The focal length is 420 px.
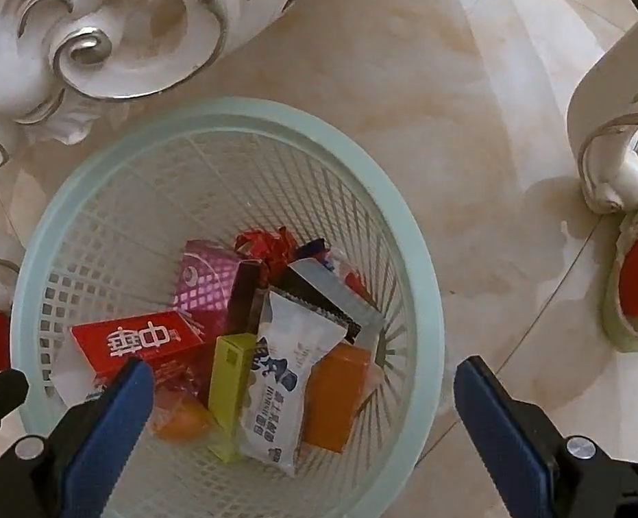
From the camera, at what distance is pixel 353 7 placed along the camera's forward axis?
0.473 meters

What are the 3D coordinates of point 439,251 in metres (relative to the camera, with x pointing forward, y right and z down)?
(0.395, 0.116, -0.007)

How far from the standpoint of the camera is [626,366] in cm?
33.2

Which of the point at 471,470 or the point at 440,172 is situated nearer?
the point at 471,470

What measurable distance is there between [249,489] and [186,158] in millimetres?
221

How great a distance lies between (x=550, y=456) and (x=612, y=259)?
38.0 centimetres

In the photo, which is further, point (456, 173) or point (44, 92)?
point (456, 173)

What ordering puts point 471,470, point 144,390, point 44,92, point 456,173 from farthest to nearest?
point 456,173, point 471,470, point 44,92, point 144,390

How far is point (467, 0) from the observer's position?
1.446 ft

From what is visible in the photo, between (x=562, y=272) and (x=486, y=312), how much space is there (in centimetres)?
8.9

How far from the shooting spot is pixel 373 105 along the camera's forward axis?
0.442m

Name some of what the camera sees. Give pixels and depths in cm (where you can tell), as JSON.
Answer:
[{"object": "white snack wrapper", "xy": [278, 387]}, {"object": "shiny pink box", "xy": [206, 288], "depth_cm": 30.5}, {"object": "yellow-green carton", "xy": [227, 387]}, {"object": "orange box", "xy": [334, 401]}]

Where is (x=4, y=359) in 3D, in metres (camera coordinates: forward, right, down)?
(0.422, -0.405, 0.134)

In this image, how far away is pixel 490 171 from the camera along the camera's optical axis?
39.9cm

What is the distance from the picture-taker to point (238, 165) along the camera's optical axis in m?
0.255

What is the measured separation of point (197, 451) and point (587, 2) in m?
0.685

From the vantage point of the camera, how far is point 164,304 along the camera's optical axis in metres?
0.335

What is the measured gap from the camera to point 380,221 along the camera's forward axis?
0.180 metres
